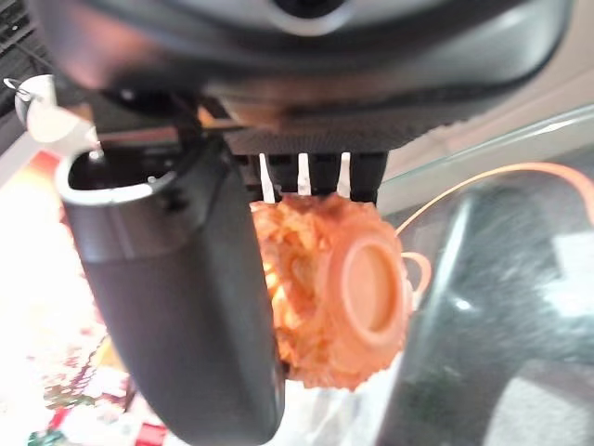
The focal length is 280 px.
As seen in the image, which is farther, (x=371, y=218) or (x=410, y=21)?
(x=371, y=218)

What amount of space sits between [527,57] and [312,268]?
79mm

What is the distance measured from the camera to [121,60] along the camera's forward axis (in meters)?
0.042

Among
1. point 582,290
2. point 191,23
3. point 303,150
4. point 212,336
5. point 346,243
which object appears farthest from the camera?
point 582,290

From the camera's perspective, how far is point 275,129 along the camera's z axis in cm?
6.4

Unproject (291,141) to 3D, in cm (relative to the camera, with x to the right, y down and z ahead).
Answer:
(-0.1, -2.5, 7.7)

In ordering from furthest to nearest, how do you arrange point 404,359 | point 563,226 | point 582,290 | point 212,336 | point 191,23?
point 404,359
point 563,226
point 582,290
point 212,336
point 191,23

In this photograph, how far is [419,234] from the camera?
0.326 m

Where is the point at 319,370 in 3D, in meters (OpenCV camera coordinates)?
(0.009, 0.051, 0.103)

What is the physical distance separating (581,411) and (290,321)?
0.169 meters

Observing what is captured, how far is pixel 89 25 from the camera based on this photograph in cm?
3.9

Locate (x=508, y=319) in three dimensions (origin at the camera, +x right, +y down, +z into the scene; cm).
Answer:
(15.1, 6.2, 19.9)

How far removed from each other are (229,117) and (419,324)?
10.47 inches

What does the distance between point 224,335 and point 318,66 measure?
56 mm

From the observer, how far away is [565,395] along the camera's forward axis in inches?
5.94

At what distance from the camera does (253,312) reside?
0.224 ft

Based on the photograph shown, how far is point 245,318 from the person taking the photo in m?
0.066

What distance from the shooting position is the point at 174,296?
5.5 cm

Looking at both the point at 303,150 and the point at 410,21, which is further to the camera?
the point at 303,150

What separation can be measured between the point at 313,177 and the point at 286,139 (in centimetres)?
5.0

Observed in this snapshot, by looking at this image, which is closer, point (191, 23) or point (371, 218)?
point (191, 23)

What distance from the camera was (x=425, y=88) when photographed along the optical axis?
1.89 inches

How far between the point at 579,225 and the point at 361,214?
18.2 cm
